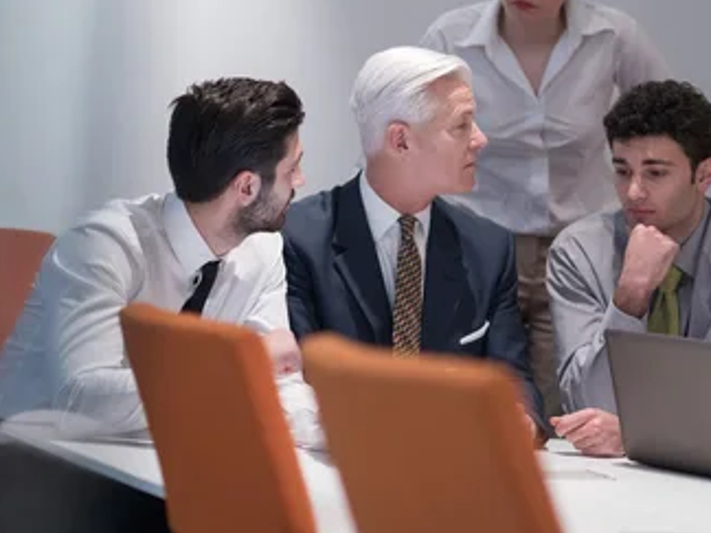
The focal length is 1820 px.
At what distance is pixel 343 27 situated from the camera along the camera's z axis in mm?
5855

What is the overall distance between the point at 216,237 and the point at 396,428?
6.70 ft

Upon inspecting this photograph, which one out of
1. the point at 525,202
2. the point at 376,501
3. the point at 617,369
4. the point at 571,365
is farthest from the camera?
the point at 525,202

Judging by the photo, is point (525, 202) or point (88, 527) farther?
point (525, 202)

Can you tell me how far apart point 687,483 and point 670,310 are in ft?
3.37

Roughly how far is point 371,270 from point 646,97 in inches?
36.7

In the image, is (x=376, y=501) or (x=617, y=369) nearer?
(x=376, y=501)

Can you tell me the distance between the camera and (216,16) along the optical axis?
17.4 ft

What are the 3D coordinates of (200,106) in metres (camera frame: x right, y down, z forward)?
(-0.36, -0.38, 4.27)

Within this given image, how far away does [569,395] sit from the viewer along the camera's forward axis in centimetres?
447

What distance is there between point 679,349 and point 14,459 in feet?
5.08

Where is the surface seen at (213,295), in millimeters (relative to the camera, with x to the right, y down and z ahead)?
(-317, 64, 4096)

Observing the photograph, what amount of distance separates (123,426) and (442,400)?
6.04 ft

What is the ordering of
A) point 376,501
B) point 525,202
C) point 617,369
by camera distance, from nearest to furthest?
point 376,501, point 617,369, point 525,202

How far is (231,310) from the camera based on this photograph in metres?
4.12

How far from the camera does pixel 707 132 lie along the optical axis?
4.62m

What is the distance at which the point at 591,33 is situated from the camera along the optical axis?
5233 mm

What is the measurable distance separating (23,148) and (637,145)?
1547 mm

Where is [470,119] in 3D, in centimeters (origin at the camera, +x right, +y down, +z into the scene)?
(28, -35, 439)

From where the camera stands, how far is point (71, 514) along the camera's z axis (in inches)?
161

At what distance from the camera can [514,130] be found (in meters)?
5.25

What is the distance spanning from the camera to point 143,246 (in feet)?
13.3

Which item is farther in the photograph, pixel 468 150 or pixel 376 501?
pixel 468 150
